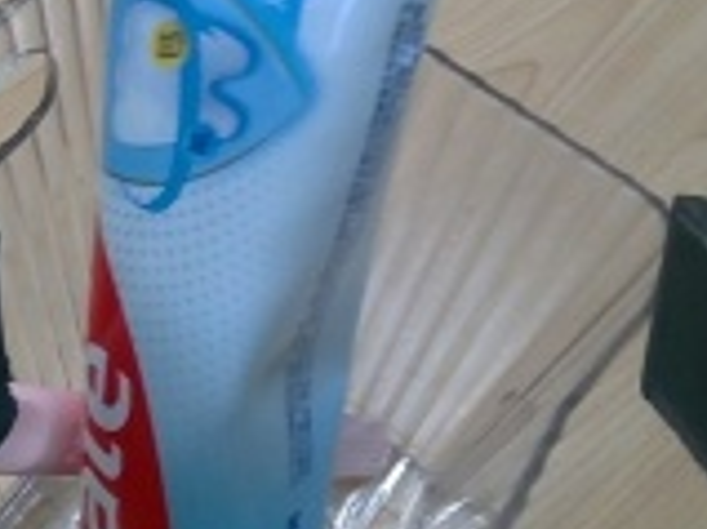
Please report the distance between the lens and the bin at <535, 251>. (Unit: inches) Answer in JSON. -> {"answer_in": 5.9}
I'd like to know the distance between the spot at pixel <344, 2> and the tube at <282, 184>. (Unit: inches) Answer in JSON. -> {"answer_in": 0.9}
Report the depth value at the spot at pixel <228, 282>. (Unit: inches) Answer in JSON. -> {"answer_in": 4.6}
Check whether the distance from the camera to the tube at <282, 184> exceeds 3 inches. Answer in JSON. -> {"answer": true}
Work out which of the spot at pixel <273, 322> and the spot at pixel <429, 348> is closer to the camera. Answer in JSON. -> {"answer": "spot at pixel <273, 322>"}
